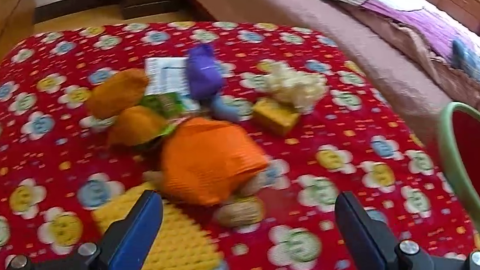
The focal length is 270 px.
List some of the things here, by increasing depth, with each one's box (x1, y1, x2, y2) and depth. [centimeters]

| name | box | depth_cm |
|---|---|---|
| orange cloth | [161, 117, 268, 206] | 19.3 |
| orange plush toy | [85, 68, 168, 147] | 20.1 |
| orange cloth | [85, 68, 149, 120] | 20.2 |
| orange cloth | [108, 106, 167, 147] | 20.4 |
| purple object | [185, 44, 224, 101] | 25.8 |

